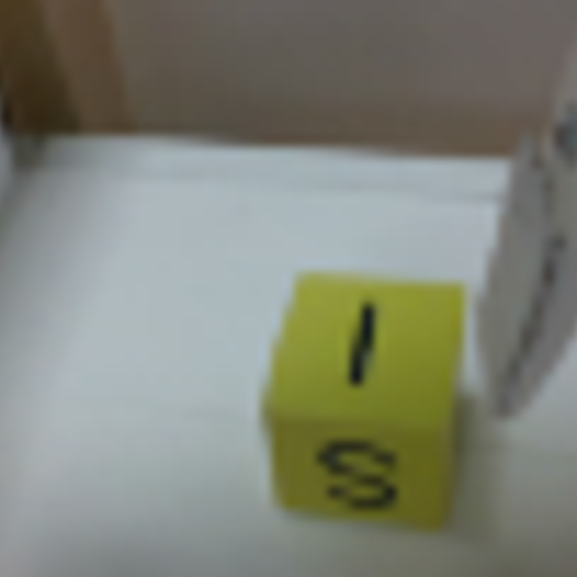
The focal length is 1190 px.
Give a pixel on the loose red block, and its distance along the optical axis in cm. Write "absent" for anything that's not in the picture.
absent
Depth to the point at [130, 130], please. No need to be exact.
35 cm or so.
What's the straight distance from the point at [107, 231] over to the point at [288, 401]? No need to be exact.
Just about 10 cm.
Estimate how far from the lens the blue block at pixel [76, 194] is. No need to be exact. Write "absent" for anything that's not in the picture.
absent
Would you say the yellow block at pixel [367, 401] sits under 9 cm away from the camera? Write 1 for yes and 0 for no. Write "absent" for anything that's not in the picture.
0
